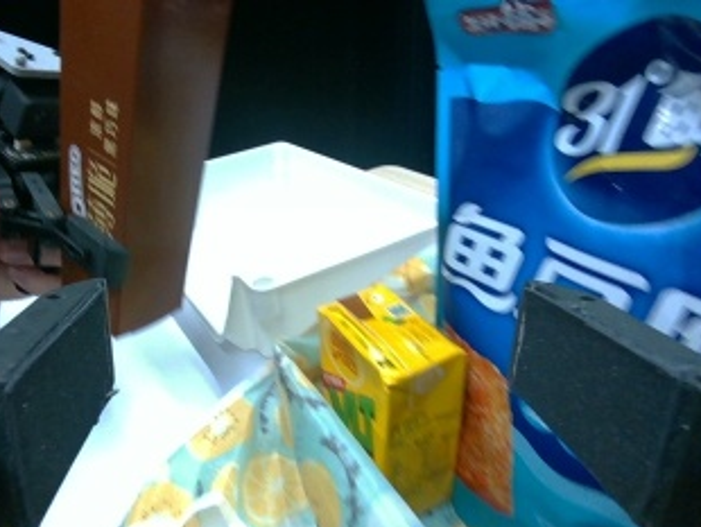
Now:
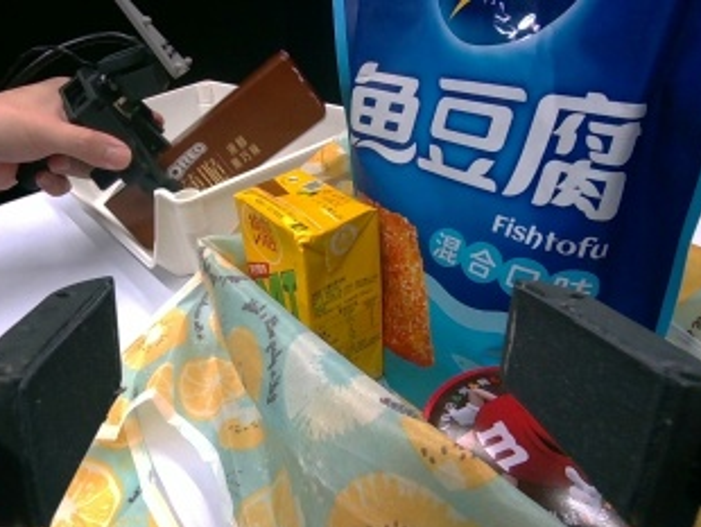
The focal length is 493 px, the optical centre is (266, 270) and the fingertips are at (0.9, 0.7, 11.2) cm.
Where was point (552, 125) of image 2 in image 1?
[673, 320]
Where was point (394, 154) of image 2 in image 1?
[490, 300]
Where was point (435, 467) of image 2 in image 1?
out of view
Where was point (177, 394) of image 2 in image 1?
[240, 497]
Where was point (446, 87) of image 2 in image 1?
[554, 249]
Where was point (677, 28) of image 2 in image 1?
out of view
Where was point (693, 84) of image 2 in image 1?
out of view
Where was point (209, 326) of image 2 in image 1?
[273, 419]
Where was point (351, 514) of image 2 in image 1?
out of view
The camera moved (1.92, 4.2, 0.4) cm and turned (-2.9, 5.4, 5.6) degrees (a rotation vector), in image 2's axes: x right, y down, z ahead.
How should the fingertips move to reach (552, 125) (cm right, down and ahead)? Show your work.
Match in image 1: (673, 320)
Lens distortion: small
Without the rotation = (673, 320) rotated by (2.9, -5.4, -5.6) degrees = (601, 257)
Disparity in y = 257 - 125 = 132 px
Pixels from centre = 257 - 270 = -13 px
Depth = (focal length * move down - pixels from centre * move ahead) / disparity = (493 * 4.2 - (-13) * 0.4) / 132 = (2070.6 - (-5.2)) / 132 = 2075.8 / 132 = 15.7 cm
Right of the camera = (x - centre x) * depth / focal length = (552 - 266) * 15.7 / 493 = 9.1 cm
Down from the camera = (y - centre y) * depth / focal length = (125 - 270) * 15.7 / 493 = -4.6 cm
Offset = (right, down, depth) - fingertips = (9.1, -4.6, 15.7) - (0.9, 0.7, 11.2) = (8.2, -5.3, 4.5) cm
If I closed now, would that point be between the fingertips? no
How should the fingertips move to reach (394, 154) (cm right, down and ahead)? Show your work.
Match in image 1: (490, 300)
Lens distortion: small
Without the rotation = (490, 300) rotated by (2.9, -5.4, -5.6) degrees = (437, 255)
Disparity in y = 255 - 154 = 101 px
Pixels from centre = 255 - 270 = -15 px
Depth = (focal length * move down - pixels from centre * move ahead) / disparity = (493 * 4.2 - (-15) * 0.4) / 101 = (2070.6 - (-6)) / 101 = 2076.6 / 101 = 20.6 cm
Right of the camera = (x - centre x) * depth / focal length = (394 - 266) * 20.6 / 493 = 5.3 cm
Down from the camera = (y - centre y) * depth / focal length = (154 - 270) * 20.6 / 493 = -4.8 cm
Offset = (right, down, depth) - fingertips = (5.3, -4.8, 20.6) - (0.9, 0.7, 11.2) = (4.4, -5.5, 9.4) cm
If I closed now, would that point be between the fingertips? no
